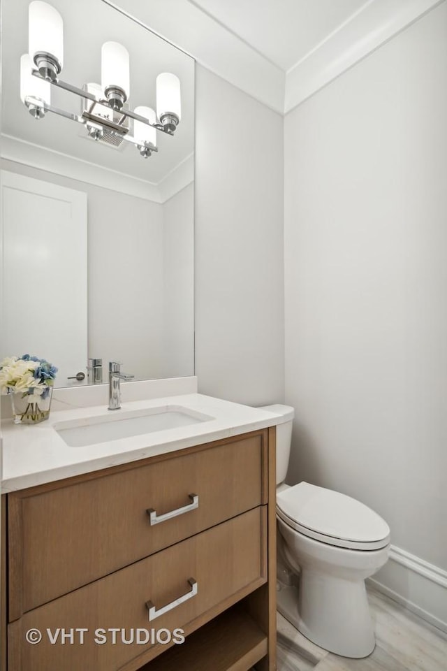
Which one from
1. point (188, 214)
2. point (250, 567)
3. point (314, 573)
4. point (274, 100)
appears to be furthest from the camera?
point (274, 100)

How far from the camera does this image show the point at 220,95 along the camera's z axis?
1.66 m

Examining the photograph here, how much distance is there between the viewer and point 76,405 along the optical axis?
1.23 m

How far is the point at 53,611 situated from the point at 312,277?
1611 millimetres

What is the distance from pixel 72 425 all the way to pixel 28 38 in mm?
1290

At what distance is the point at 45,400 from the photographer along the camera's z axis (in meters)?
1.04

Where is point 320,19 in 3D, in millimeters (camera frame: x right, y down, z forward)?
(436, -1412, 1525)

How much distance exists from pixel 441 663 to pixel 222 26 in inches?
104

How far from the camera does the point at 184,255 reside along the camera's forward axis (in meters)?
1.54

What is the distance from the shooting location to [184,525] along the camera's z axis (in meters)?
0.89

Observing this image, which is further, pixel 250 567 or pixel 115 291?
pixel 115 291

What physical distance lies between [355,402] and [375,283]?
0.55 meters

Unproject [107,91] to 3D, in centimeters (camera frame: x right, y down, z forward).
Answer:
(-43, -91, 128)

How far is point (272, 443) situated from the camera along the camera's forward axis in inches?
43.1

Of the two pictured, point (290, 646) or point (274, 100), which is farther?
point (274, 100)

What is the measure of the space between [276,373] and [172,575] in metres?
1.18

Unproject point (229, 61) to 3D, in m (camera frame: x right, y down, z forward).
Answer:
(0.03, -1.32, 1.64)

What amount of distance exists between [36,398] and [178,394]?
1.99 feet

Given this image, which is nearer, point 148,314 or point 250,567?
point 250,567

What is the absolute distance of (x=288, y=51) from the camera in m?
1.70

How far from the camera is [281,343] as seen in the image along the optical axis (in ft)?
6.30

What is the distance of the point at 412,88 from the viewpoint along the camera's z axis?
1.37 m

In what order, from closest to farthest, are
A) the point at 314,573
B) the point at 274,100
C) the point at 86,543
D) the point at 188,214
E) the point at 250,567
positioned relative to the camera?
the point at 86,543 → the point at 250,567 → the point at 314,573 → the point at 188,214 → the point at 274,100
